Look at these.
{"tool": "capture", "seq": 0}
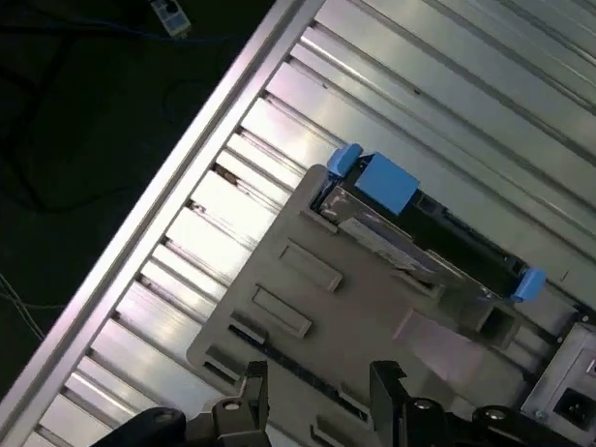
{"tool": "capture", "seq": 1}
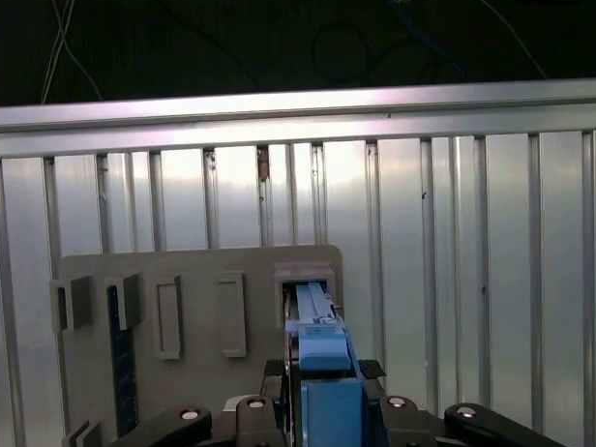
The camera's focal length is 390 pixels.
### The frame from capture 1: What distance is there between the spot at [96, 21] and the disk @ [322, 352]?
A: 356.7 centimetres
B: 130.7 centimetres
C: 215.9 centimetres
B

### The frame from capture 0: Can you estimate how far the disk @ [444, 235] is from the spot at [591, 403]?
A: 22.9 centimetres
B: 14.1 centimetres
A

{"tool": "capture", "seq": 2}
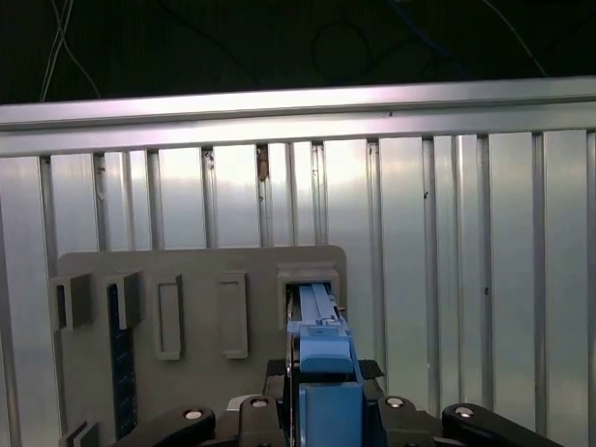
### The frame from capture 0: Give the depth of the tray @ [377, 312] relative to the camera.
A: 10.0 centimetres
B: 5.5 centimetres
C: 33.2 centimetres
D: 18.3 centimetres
C

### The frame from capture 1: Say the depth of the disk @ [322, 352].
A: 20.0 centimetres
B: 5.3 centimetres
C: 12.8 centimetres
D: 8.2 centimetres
C

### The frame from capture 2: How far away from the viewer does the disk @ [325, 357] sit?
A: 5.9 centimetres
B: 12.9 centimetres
B

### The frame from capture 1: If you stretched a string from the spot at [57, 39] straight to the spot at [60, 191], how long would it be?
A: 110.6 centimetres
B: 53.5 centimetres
A

